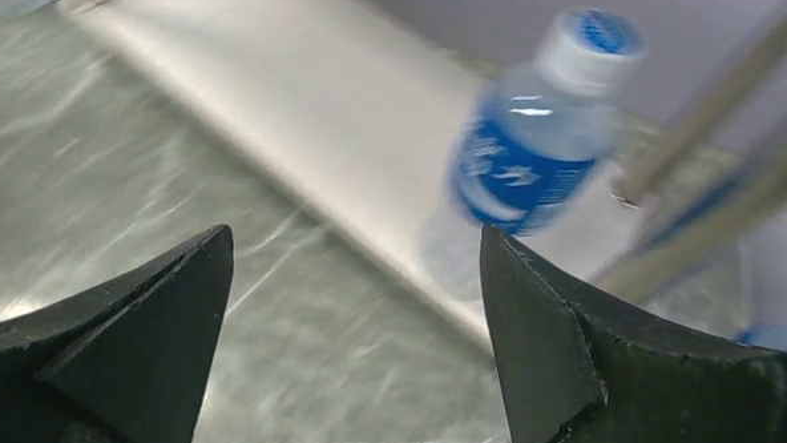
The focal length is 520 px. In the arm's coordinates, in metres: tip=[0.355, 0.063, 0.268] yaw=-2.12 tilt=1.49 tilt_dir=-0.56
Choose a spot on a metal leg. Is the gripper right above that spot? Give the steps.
Metal leg: pixel (758, 61)
Where the gripper would land: (319, 413)
Gap right in the picture ≈ 0.230 m
Gap up in the picture ≈ 0.151 m
Picture right, in the arm's axes = (cos(yaw), sin(yaw)) = (cos(-2.12), sin(-2.12)) = (-0.522, -0.853)
Picture up, in the arm's axes = (-sin(yaw), cos(yaw)) = (0.853, -0.522)
Move = gap right × picture right + gap up × picture up = 0.230 × (-0.522, -0.853) + 0.151 × (0.853, -0.522) = (0.009, -0.275) m
Target = tip + move = (0.355, 0.063) + (0.009, -0.275) = (0.364, -0.212) m
Length of the move = √(0.009² + (-0.275)²) = 0.275 m
Lined up (within 0.02 m)? 0.275 ≥ 0.02, so no
